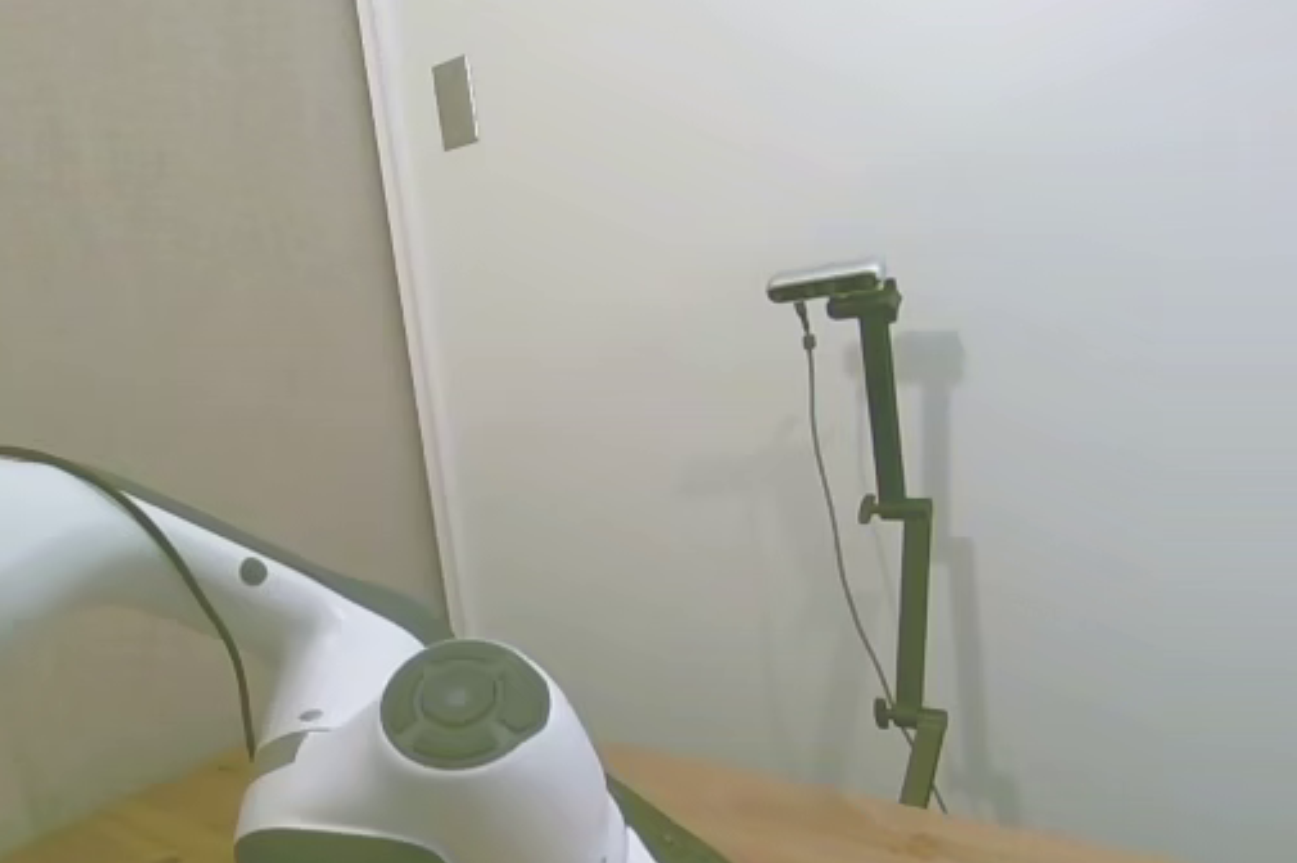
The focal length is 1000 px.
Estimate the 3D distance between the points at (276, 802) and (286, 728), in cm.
4.2
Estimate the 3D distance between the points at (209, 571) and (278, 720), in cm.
8.0
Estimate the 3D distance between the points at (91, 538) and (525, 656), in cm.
19.2
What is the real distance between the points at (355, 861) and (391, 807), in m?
0.030
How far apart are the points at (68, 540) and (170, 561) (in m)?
0.063
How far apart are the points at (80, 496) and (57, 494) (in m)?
0.012
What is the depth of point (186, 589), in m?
0.488
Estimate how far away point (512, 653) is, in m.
0.440
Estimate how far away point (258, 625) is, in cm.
51.6
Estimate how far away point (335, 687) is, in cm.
49.3
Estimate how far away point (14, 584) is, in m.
0.385
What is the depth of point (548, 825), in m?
0.437
